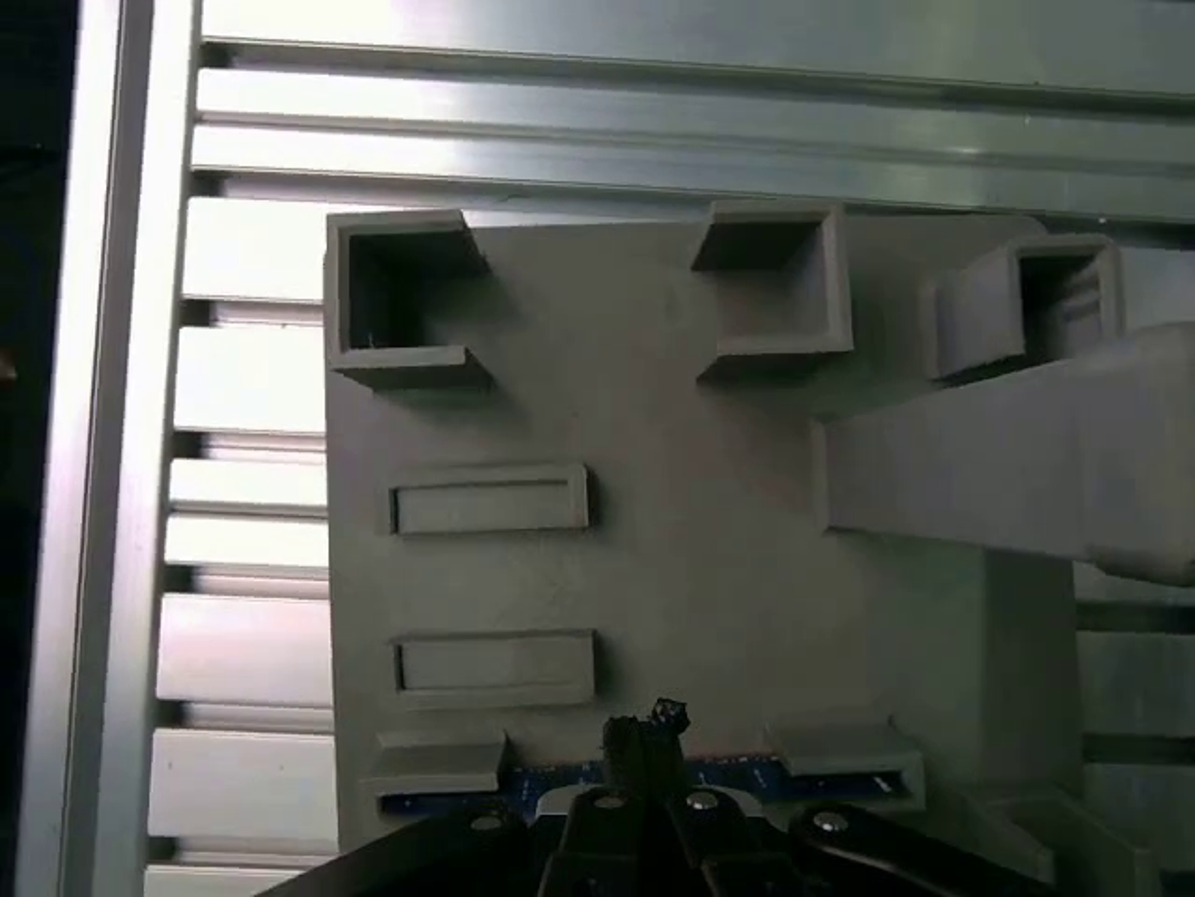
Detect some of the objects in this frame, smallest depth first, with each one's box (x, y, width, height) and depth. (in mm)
- blue circuit board: [381, 755, 523, 64], 195 mm
- gray plastic fixture board: [325, 204, 870, 644], 215 mm

